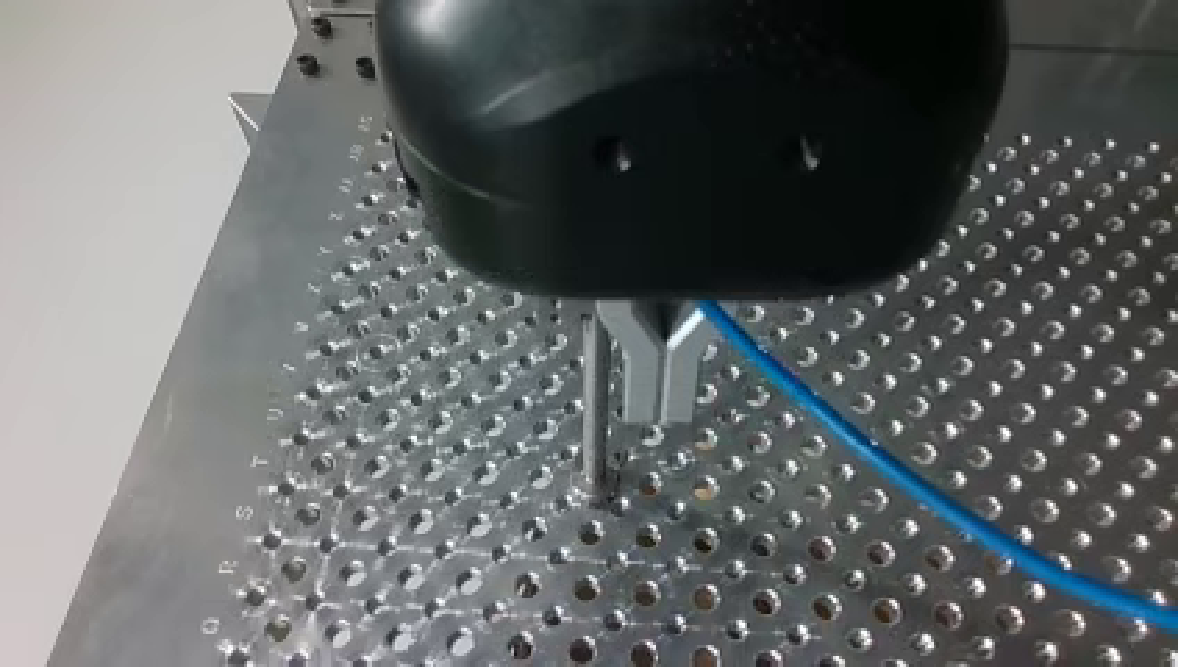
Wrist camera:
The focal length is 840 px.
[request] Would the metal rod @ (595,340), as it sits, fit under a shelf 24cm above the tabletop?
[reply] Yes
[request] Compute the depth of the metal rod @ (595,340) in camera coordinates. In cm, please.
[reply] 22.5cm
